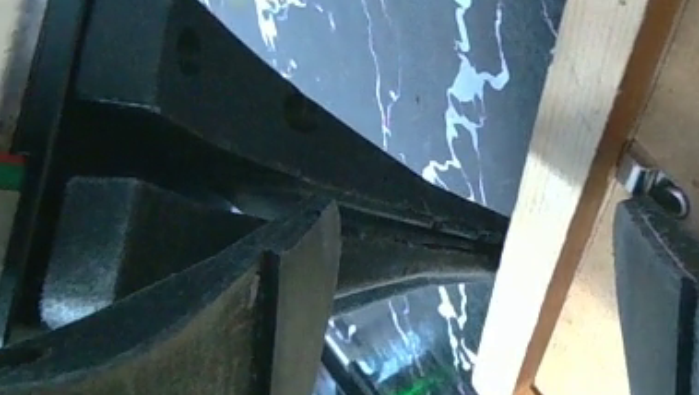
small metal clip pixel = 655,187
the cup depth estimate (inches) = No cup visible.
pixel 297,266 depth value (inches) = 4.9
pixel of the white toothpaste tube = White toothpaste tube not found.
